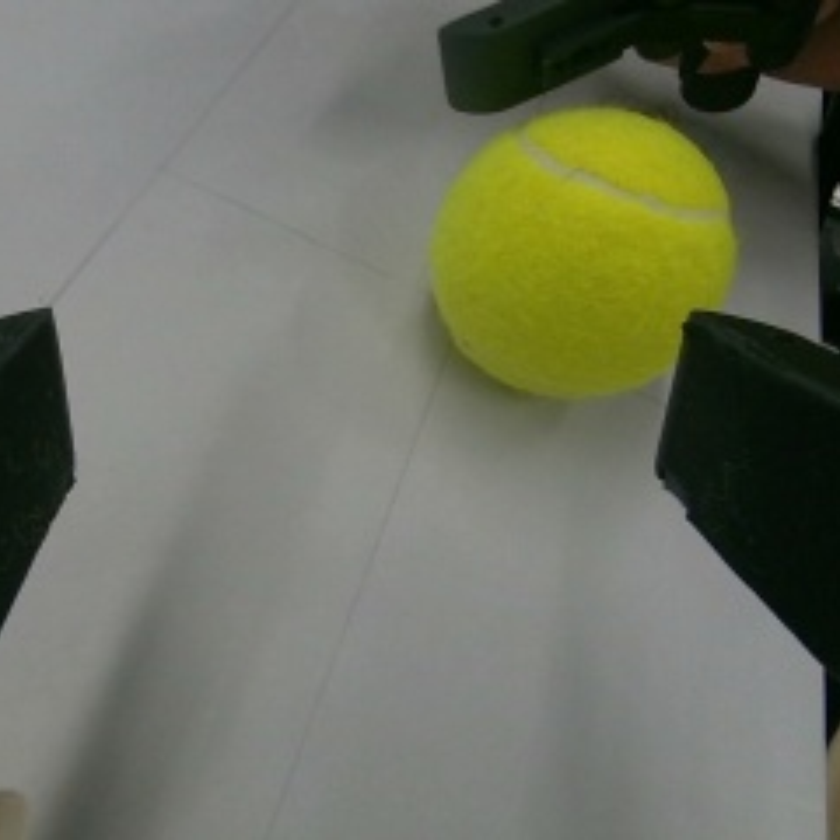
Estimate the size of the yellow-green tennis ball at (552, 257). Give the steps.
Physical size ≈ 6.1 cm
Edge pixels: (436, 274), (734, 231)
Apparent size = sqrt((734 - 436)^2 + (274 - 231)^2) = 301 px
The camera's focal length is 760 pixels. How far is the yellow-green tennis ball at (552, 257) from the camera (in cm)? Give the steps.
Distance = focal length * physical size / apparent size = 760 * 6.1 / 301 = 15.4 cm
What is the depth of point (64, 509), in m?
0.16
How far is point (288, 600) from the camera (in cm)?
15.7
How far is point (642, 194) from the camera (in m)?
0.15
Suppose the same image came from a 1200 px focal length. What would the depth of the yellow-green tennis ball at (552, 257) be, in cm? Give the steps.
Distance = focal length * physical size / apparent size = 1200 * 6.1 / 301 = 24.3 cm
